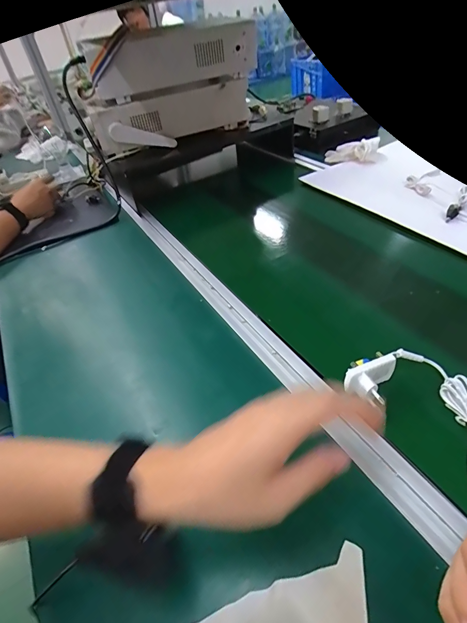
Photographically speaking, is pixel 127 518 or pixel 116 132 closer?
pixel 127 518

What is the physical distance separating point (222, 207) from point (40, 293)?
0.719 m

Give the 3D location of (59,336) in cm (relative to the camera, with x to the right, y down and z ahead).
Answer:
(-28.5, 4.1, 58.1)

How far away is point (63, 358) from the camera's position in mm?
549

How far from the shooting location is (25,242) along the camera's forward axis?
0.780 meters

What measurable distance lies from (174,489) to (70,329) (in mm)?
422

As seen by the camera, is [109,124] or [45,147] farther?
[45,147]

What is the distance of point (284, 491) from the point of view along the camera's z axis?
241 millimetres

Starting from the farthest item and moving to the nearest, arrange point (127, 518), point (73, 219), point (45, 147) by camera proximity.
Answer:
1. point (45, 147)
2. point (73, 219)
3. point (127, 518)

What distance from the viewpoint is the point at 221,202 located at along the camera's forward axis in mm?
1215

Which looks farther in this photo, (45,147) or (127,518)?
(45,147)

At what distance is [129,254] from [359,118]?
2.616ft

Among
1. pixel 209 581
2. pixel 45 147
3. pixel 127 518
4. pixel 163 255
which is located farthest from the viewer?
pixel 45 147

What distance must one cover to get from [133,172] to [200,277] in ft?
1.195

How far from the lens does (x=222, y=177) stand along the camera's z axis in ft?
3.923

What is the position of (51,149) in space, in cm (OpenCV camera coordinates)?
(-56.3, -50.2, 110.0)

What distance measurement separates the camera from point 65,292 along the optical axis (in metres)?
0.648

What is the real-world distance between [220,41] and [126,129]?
0.279 metres

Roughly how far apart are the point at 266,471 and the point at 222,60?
2.908ft

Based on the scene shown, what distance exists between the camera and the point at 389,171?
2.709 ft

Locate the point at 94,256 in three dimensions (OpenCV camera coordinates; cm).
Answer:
(-28.5, -11.3, 72.9)

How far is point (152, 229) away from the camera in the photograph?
0.755 meters

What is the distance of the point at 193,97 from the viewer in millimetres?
805
